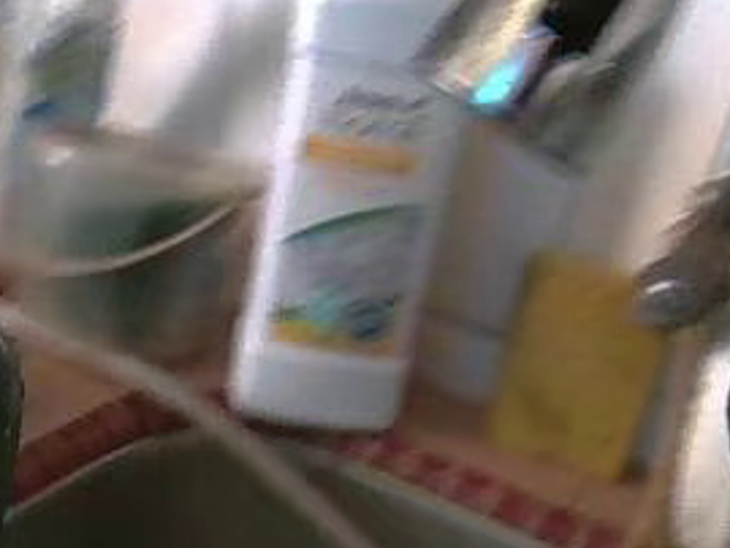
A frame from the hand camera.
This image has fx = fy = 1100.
Let me know the depth of the surface at 93,71. Answer: 53.1 centimetres.
In this image, which is closer: the surface at 668,335 or the surface at 218,153? Answer: The surface at 668,335.
distance from the surface at 365,326 to the surface at 153,39? Answer: 21.3 centimetres.
How much is the distance from the surface at 77,394 to the surface at 544,543? Answer: 20.1 centimetres.
Tell me the distance from the camera to the surface at 153,39. Answer: 56.9 centimetres.
What is the Euclidean distance between the surface at 93,71 and the surface at 218,153? Answer: 7.5 centimetres.
